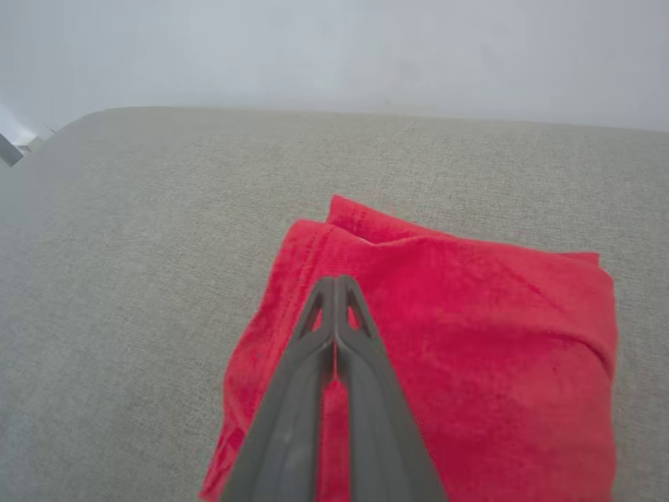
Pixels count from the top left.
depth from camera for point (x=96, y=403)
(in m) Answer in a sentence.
Looking through the camera, point (x=96, y=403) is about 0.205 metres away.
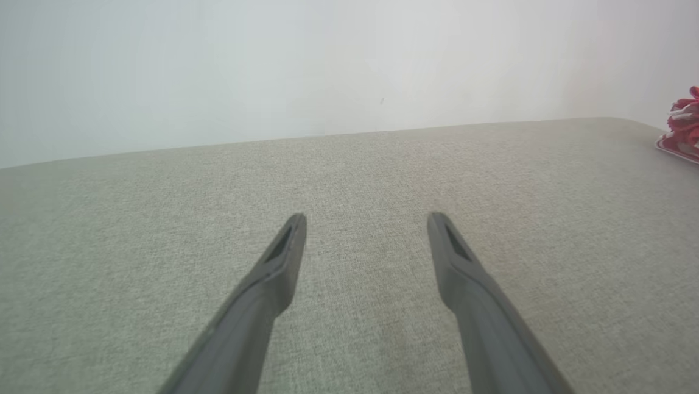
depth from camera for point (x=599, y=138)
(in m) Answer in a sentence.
Looking through the camera, point (x=599, y=138) is about 0.366 metres away.
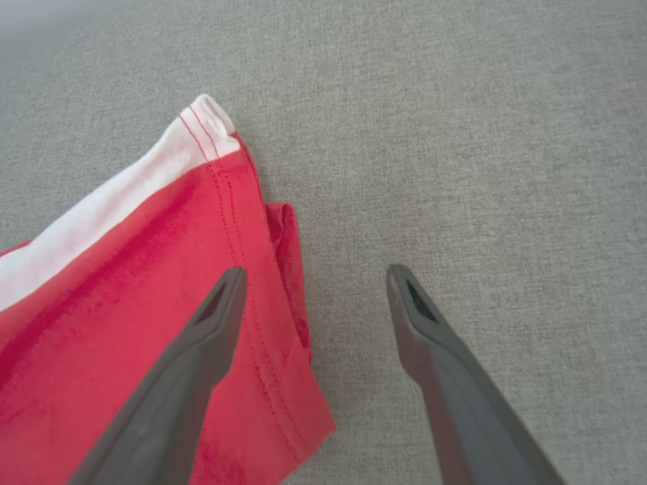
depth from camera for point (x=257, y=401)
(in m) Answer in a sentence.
Looking through the camera, point (x=257, y=401) is about 0.144 metres away.
